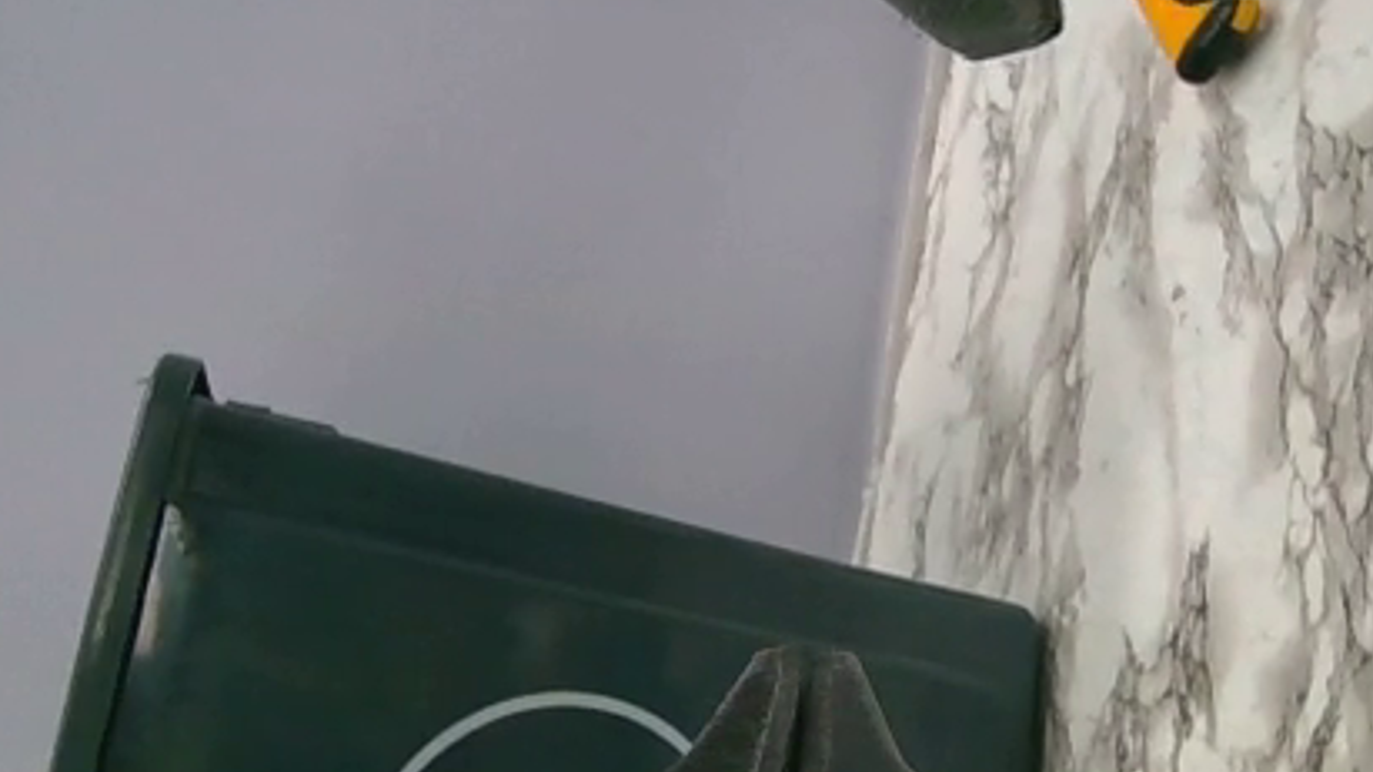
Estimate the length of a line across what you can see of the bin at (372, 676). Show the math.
True span: about 34.0 cm
Edges: (88, 626), (1040, 640)
Span in the image = sqrt((1040 - 88)^2 + (640 - 626)^2) = 952 px
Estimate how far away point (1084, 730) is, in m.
0.513
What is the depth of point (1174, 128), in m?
0.529
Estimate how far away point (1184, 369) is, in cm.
49.3
